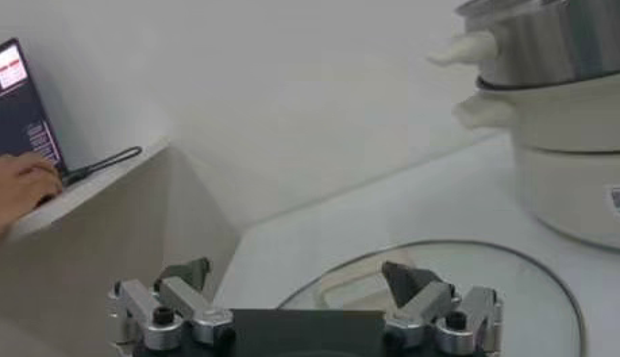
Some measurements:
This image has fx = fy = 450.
How far does the camera sit from the spot at pixel column 323, row 8?
~69.0 centimeters.
How far does the camera sit from the spot at pixel column 572, row 349?
~30.3 centimeters.
How far does the camera sit from the spot at pixel column 23, row 127?
~76.8 centimeters.
How far does the camera sit from the spot at pixel column 210, row 81?
~73.3 centimeters.
How far does the camera sit from the spot at pixel column 230, row 142?
~75.5 centimeters.
How far does the camera sit from the spot at pixel column 495, row 26?
~35.3 centimeters.
